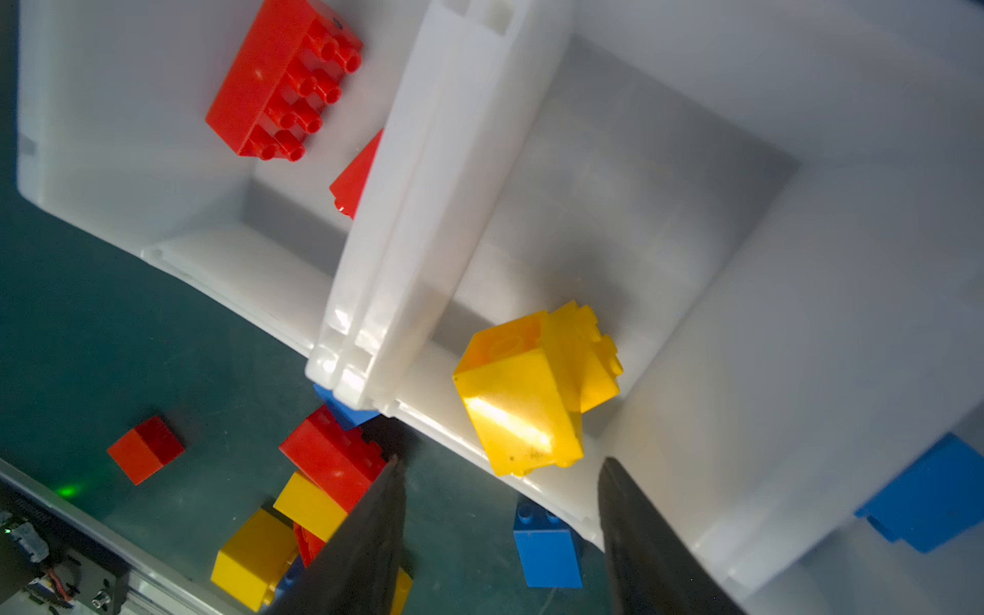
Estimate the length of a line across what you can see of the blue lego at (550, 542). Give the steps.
Actual size ≈ 3.6 cm
Opposite edges: (516, 542), (581, 542)
Size in pixels = 581 − 516 = 65 px
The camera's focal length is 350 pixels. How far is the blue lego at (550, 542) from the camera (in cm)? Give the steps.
Distance = focal length × actual size / size in pixels = 350 × 3.6 / 65 = 19.4 cm
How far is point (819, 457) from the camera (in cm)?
8.4
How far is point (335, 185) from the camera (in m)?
0.153
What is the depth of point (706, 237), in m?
0.146
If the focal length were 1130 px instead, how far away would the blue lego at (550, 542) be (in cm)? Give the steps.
Distance = focal length × actual size / size in pixels = 1130 × 3.6 / 65 = 62.6 cm
